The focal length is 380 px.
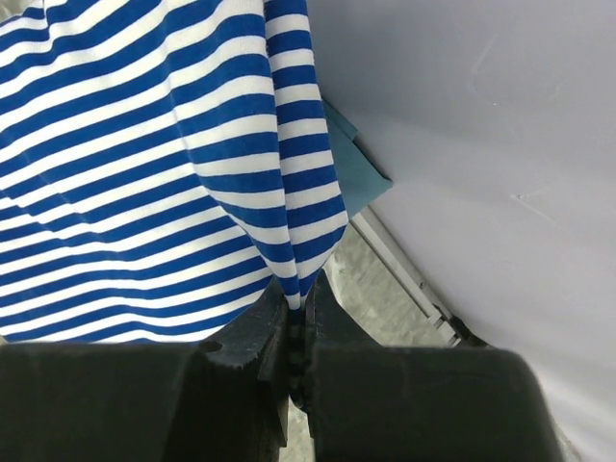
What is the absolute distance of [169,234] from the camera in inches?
6.58

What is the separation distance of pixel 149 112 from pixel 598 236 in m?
0.198

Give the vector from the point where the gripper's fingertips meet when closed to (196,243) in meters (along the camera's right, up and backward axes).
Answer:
(-0.047, 0.012, -0.017)

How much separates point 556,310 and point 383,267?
13.0 cm

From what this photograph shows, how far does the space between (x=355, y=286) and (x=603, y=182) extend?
0.202 metres

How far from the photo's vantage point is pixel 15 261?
181 mm

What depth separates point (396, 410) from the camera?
0.030 meters

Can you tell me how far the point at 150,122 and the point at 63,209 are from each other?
6.3 cm

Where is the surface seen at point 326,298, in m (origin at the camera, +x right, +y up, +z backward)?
(0.003, -0.020, -0.108)

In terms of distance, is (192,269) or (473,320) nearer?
(192,269)

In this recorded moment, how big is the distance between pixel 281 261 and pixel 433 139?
11.9cm

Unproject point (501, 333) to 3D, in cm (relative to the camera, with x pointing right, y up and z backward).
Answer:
(17.2, -9.6, -34.7)

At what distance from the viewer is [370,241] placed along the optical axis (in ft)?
1.036

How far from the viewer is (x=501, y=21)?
0.398ft

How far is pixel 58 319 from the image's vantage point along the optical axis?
18.7cm

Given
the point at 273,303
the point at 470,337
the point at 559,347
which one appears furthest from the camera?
the point at 470,337

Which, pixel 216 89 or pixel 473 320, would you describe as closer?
pixel 216 89

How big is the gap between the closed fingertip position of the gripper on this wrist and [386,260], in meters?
0.188

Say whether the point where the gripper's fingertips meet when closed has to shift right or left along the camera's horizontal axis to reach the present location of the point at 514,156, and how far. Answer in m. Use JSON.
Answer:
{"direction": "right", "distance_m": 0.092}

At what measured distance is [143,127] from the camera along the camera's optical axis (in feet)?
0.520

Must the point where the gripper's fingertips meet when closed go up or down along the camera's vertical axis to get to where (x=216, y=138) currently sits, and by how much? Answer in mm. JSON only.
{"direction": "up", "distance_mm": 49}

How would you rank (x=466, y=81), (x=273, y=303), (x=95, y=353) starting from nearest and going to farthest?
(x=95, y=353), (x=273, y=303), (x=466, y=81)

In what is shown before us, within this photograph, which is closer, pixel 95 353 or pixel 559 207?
pixel 95 353

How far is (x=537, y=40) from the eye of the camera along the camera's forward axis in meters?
0.118

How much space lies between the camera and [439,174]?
221 mm

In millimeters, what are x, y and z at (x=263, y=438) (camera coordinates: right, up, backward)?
(-9, -37, -67)

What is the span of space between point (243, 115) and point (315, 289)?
0.195ft
